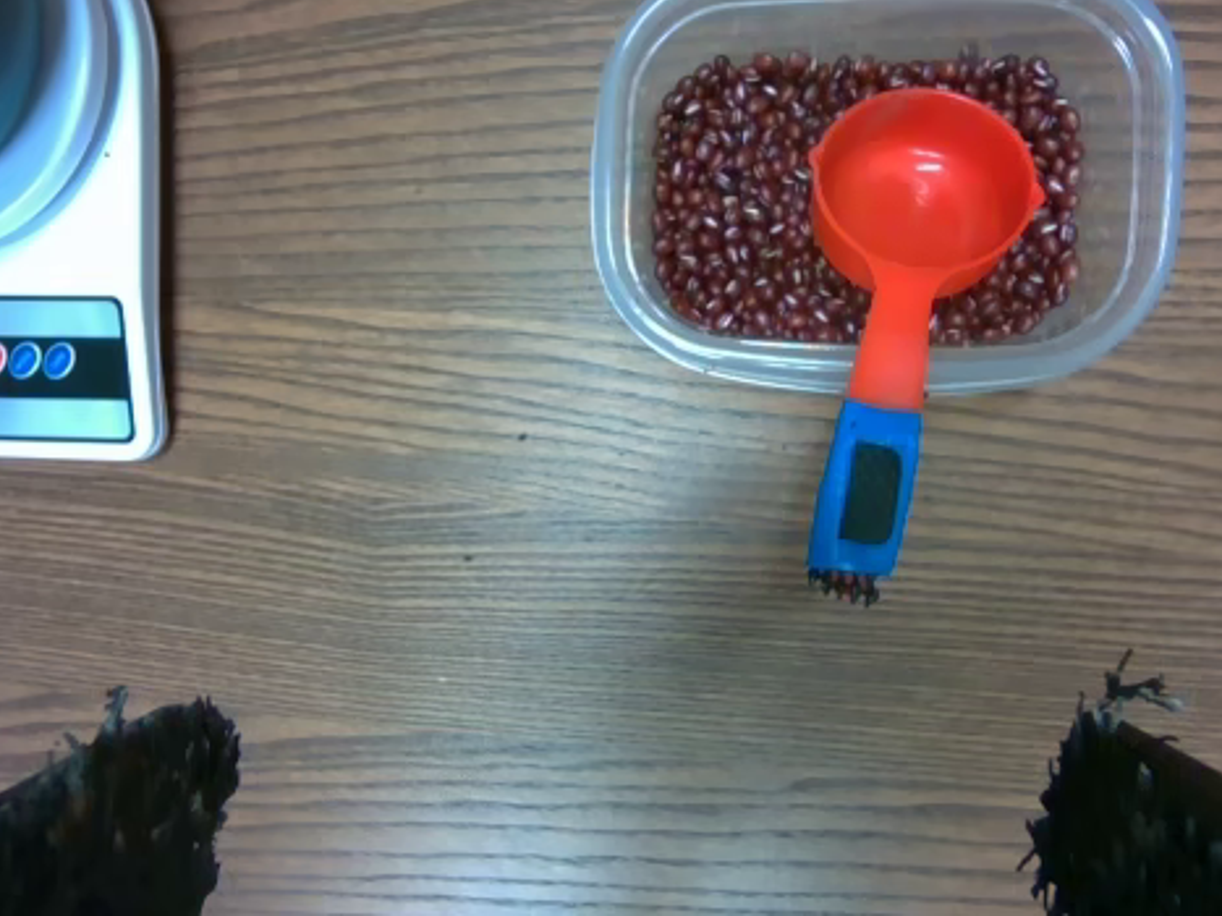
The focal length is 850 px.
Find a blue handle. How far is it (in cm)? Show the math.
Location: (862, 506)
Endpoints: (850, 571), (882, 409)
Span in the image = sqrt((882 - 850)^2 + (571 - 409)^2) = 165 px
Physical span: about 4.3 cm
Depth = focal length * physical span / span in the image = 850 * 4.3 / 165 = 22.2 cm
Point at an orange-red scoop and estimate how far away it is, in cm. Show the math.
Location: (927, 192)
Endpoints: (815, 191), (973, 285)
Span in the image = sqrt((973 - 815)^2 + (285 - 191)^2) = 184 px
Physical span: about 5.5 cm
Depth = focal length * physical span / span in the image = 850 * 5.5 / 184 = 25.4 cm
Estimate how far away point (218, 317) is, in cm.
33.2
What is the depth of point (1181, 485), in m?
0.297
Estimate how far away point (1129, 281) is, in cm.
23.2
